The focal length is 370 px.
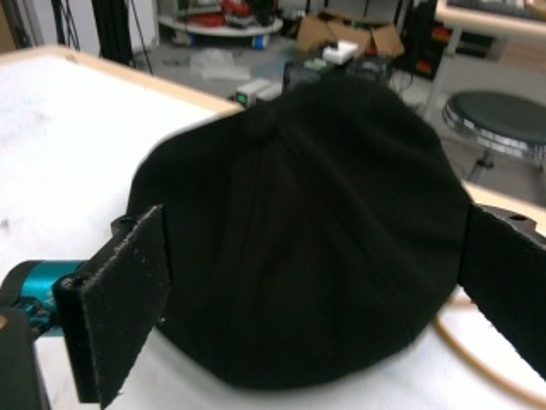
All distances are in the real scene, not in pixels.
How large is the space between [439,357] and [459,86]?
1.635 m

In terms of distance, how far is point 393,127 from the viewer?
21.9 centimetres

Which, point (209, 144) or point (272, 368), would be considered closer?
point (272, 368)

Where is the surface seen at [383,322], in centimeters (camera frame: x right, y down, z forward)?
(5.1, 5.5, 17.3)

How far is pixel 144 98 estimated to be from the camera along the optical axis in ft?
1.516

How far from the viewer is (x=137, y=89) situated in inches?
18.84

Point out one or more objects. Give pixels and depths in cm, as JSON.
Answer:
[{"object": "cap", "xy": [299, 231], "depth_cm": 17.6}]

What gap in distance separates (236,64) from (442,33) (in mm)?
1310

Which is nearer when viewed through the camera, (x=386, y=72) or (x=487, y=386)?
(x=487, y=386)

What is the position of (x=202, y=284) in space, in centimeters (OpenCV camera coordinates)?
(-3.5, 3.9, 18.3)

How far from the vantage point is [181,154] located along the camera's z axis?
23.5cm

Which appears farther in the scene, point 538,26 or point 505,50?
point 505,50

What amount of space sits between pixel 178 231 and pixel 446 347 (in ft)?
0.572

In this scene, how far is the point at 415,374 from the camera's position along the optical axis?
0.208m

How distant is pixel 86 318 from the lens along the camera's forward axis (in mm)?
62

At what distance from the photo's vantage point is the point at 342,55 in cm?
154.6

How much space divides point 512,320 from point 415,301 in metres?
0.100

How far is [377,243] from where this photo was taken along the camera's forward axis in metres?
0.180
